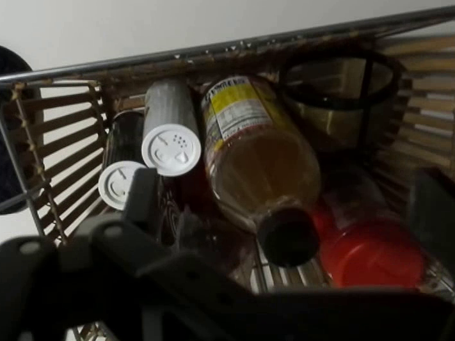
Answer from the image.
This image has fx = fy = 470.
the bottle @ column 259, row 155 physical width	6.7 centimeters
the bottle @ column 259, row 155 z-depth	28.5 centimeters
